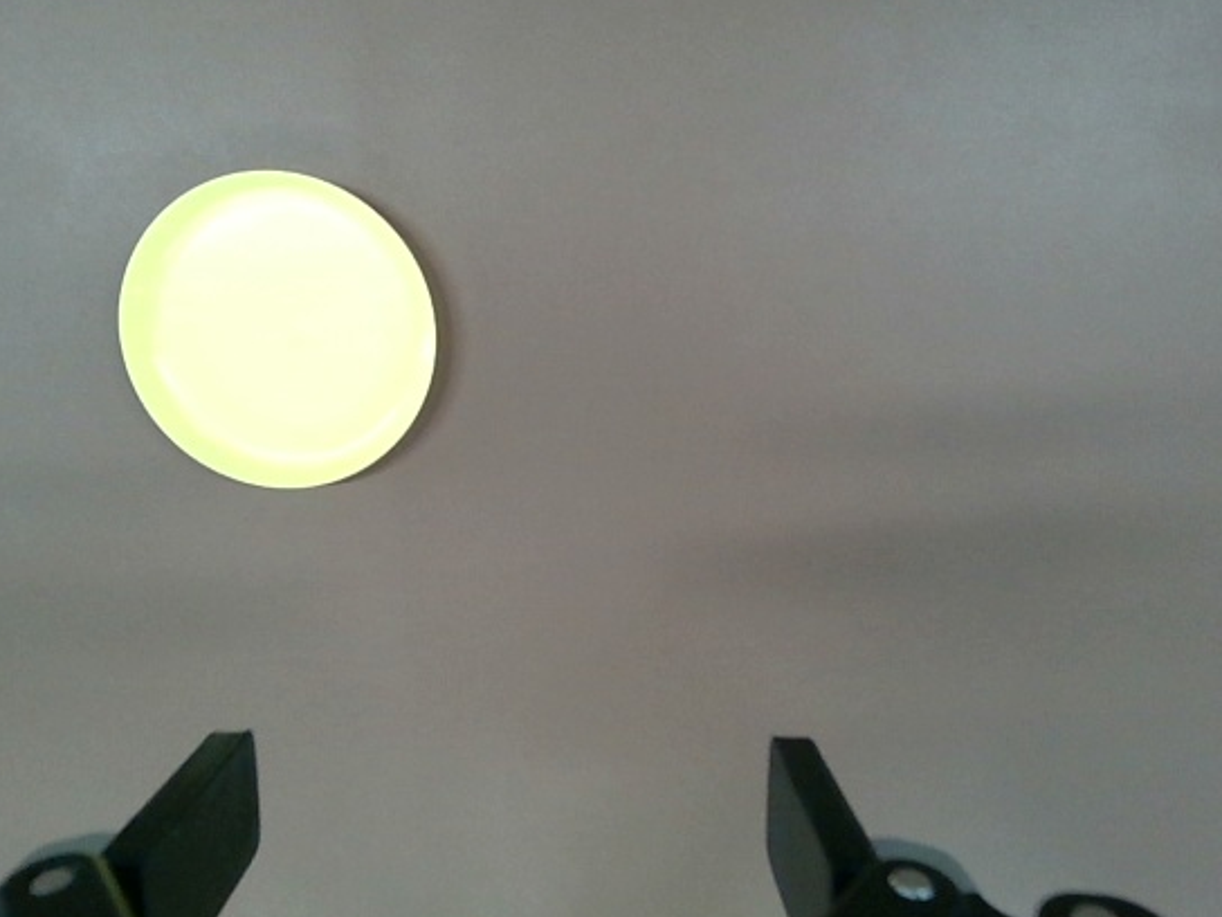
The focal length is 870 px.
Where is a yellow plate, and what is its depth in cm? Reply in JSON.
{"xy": [277, 315], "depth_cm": 52.0}
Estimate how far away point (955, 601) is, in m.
0.56
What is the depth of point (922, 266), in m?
0.52
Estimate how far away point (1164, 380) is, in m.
0.53
